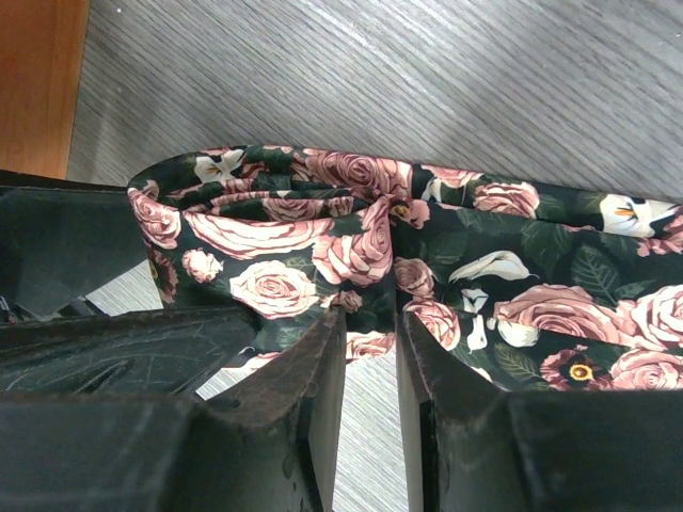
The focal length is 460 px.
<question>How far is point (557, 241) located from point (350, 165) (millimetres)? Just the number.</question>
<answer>66</answer>
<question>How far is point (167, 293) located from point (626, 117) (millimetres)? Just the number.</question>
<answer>135</answer>
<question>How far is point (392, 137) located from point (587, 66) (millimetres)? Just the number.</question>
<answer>56</answer>
